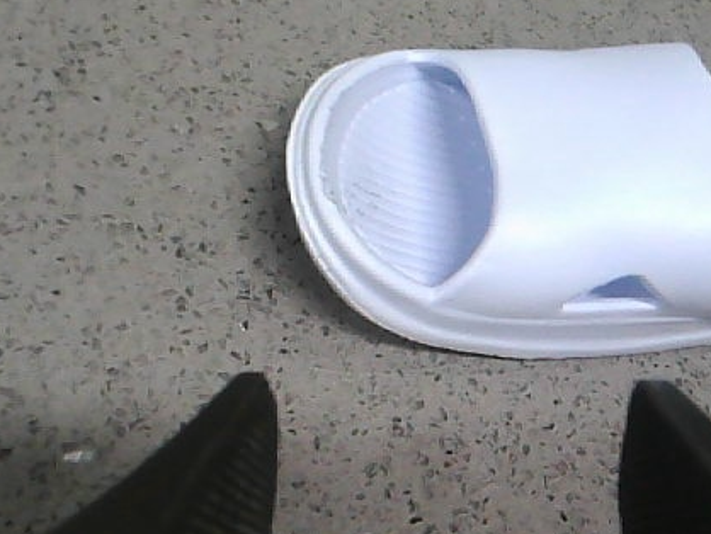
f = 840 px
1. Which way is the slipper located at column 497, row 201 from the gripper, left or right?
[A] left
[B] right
[B] right
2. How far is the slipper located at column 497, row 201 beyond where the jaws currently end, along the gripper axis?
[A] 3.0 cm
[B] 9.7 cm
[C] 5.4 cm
[B] 9.7 cm
